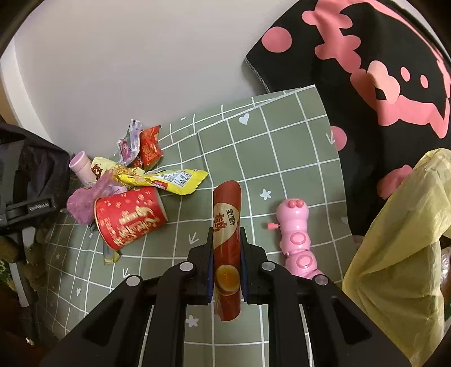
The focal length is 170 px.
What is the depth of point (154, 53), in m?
0.19
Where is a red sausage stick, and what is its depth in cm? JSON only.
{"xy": [227, 194], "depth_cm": 10.4}
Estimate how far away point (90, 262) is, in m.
0.19
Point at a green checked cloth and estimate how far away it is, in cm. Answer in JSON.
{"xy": [270, 143], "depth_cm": 20.0}
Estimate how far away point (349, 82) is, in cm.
14.4
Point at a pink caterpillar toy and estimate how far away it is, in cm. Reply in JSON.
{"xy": [292, 214], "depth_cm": 17.5}
